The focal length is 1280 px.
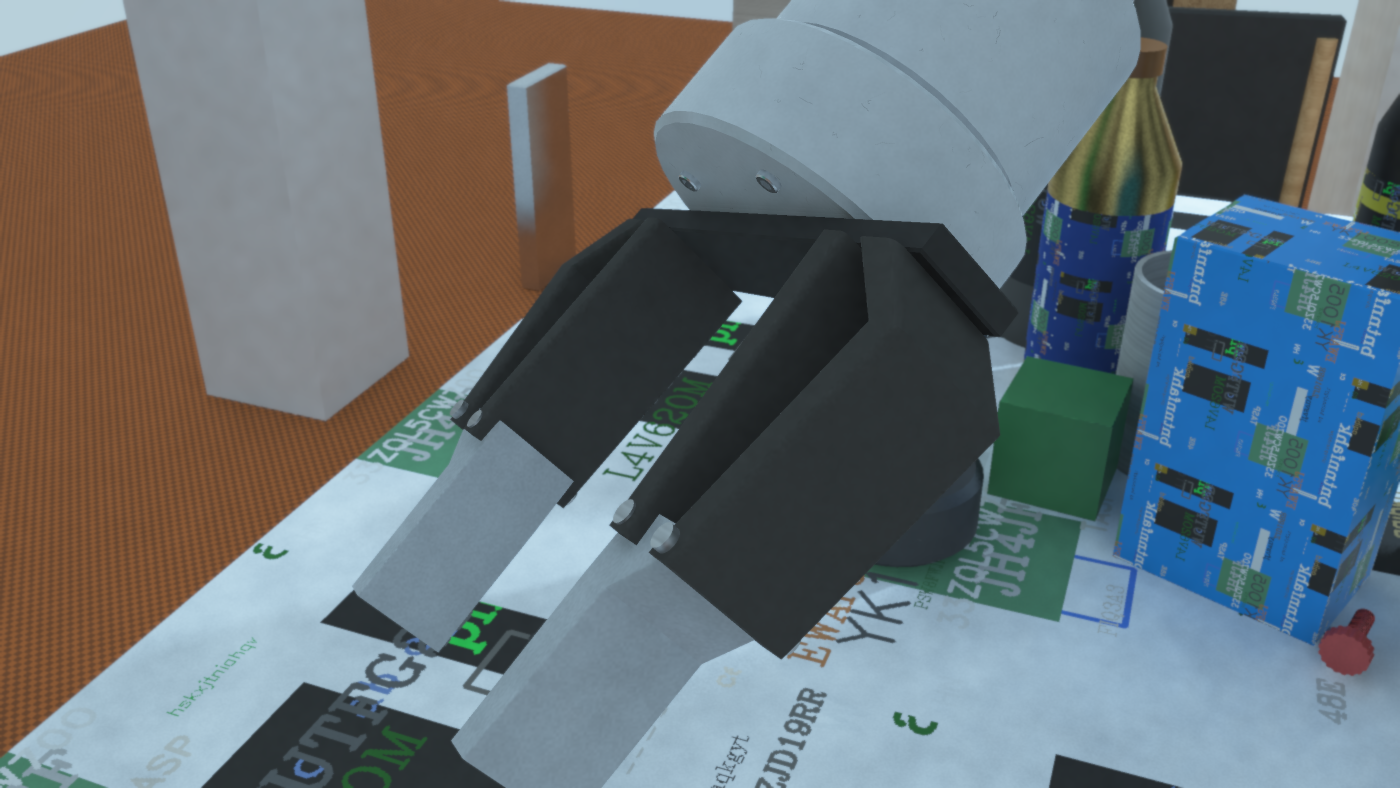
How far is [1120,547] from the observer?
57.5 centimetres

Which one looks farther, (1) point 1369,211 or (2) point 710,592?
(1) point 1369,211

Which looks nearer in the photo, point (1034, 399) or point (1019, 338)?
point (1034, 399)

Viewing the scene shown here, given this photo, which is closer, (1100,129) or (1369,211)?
(1100,129)

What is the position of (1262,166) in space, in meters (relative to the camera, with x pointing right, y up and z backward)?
(0.846, 0.342, -1.922)

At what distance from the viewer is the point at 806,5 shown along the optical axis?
24.4cm

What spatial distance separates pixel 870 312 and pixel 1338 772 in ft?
1.238

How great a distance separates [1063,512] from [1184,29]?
1475 millimetres

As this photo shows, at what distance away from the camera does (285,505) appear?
2242 mm

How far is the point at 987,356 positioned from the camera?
204 mm

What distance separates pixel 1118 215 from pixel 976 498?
0.173 metres

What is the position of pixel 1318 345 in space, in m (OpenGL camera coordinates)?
(0.232, 0.018, -0.480)

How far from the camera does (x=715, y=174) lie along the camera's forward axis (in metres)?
0.249

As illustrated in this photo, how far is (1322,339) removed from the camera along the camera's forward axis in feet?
1.568

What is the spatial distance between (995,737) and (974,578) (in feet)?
0.322

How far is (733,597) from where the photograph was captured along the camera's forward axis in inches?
7.39

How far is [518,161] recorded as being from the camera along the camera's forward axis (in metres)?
2.879
